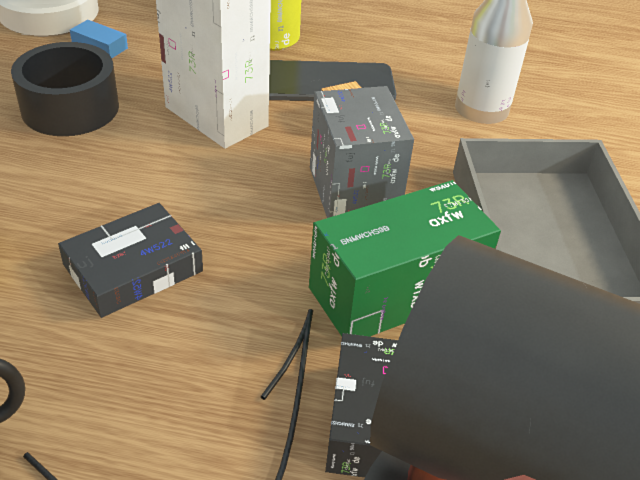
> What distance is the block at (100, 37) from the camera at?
34.3 in
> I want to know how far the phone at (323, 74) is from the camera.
33.9 in
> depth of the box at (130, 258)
24.3 in
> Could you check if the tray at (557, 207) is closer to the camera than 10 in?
nope
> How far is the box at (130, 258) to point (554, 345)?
17.1 in
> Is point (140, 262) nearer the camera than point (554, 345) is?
nope
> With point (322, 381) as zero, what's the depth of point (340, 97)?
4.5 in
